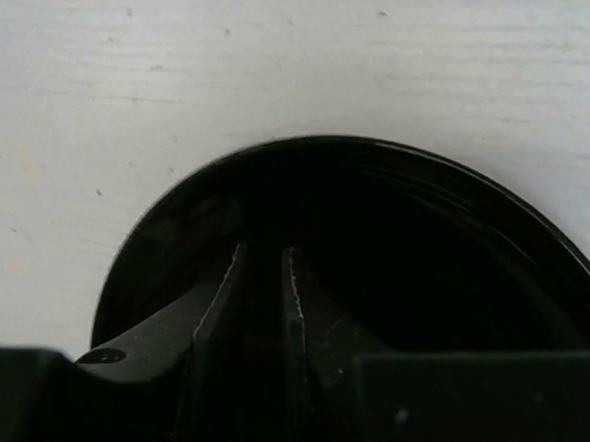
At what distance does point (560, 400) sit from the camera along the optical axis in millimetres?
33

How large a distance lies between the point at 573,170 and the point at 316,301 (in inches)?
2.86

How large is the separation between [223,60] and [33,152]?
0.078m

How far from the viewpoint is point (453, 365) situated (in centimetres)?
3.4

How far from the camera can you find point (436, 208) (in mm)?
136

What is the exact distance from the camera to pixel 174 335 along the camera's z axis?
86 millimetres

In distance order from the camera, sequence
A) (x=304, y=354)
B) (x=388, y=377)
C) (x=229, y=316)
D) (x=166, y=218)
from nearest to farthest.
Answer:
(x=388, y=377) → (x=304, y=354) → (x=229, y=316) → (x=166, y=218)

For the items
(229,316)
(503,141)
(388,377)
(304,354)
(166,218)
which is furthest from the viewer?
(166,218)

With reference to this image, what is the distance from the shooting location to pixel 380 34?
13.7cm

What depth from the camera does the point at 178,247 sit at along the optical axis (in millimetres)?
163

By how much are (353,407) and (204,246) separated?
0.429 ft

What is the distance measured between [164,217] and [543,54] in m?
0.112

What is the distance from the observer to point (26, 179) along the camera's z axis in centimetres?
18.2

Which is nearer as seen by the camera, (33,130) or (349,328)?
(349,328)

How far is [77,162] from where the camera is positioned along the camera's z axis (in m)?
0.174

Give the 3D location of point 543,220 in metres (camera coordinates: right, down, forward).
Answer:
(0.060, 0.000, 0.129)

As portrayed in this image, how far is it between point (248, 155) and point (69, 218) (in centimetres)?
7.2

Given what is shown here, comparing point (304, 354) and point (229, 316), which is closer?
point (304, 354)

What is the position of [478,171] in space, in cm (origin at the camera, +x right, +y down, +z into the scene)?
(4.6, -1.3, 13.5)

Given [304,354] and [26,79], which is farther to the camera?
[26,79]

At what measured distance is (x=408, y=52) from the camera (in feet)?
0.445

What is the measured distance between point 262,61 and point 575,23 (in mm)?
79

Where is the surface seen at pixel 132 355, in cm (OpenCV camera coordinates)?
(-2.3, 1.9, 7.5)
